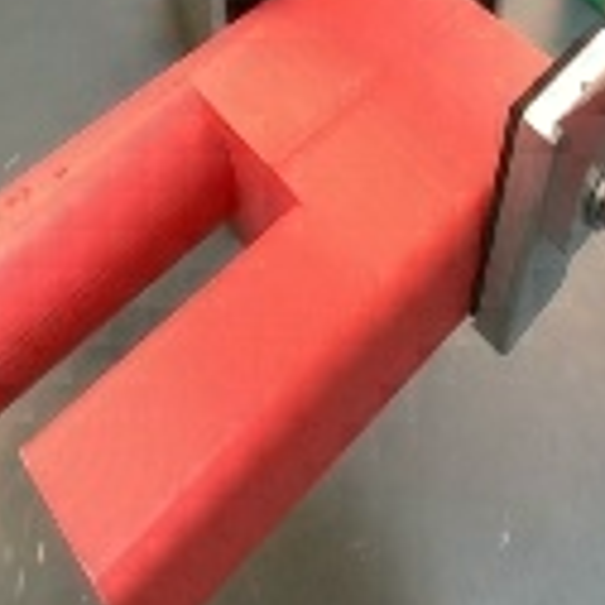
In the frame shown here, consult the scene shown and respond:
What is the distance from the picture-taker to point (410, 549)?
0.22 meters

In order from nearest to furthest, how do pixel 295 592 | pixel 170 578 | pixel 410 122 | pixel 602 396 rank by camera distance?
pixel 170 578 < pixel 410 122 < pixel 295 592 < pixel 602 396

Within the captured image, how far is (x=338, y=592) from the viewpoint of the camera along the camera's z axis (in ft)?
0.71

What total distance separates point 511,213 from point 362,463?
0.12 metres

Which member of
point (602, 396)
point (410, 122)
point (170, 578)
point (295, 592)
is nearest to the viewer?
point (170, 578)

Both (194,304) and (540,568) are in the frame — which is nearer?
(194,304)

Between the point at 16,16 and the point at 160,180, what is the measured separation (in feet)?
0.82

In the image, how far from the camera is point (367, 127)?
0.14 metres

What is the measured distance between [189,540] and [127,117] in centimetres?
6.5

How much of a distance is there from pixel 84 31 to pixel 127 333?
13.6cm

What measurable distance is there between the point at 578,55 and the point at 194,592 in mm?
87

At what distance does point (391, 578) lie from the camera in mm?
219

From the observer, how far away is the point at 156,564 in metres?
0.10

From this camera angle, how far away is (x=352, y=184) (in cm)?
13.5

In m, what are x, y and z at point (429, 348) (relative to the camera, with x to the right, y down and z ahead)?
(0.024, 0.007, 0.144)

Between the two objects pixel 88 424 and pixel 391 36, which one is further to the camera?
pixel 391 36

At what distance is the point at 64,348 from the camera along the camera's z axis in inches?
5.57

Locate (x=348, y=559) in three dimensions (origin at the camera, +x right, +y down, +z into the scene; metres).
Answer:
(0.014, 0.057, 0.222)

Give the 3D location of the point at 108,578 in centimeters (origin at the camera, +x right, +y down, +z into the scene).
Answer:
(-2.6, 2.8, 10.2)

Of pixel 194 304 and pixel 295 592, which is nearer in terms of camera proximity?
pixel 194 304

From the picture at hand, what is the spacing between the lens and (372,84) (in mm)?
147

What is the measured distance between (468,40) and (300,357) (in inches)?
2.66

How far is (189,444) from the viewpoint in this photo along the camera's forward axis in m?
0.11
